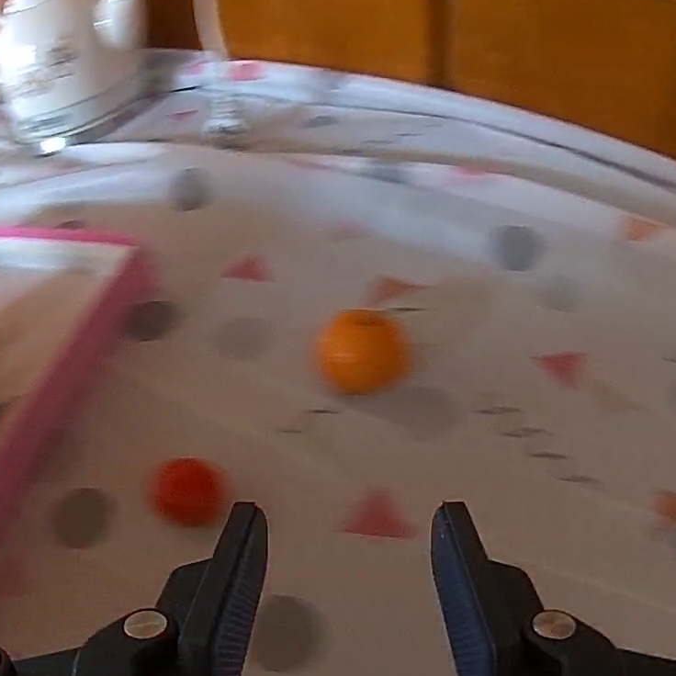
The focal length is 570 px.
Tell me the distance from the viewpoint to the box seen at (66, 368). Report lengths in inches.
10.0 in.
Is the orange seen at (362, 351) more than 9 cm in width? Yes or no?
No.
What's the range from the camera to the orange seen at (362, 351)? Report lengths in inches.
10.1 in.
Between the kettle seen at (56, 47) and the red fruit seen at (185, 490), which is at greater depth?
The kettle.
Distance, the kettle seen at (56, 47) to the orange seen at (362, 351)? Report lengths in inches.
16.5 in.
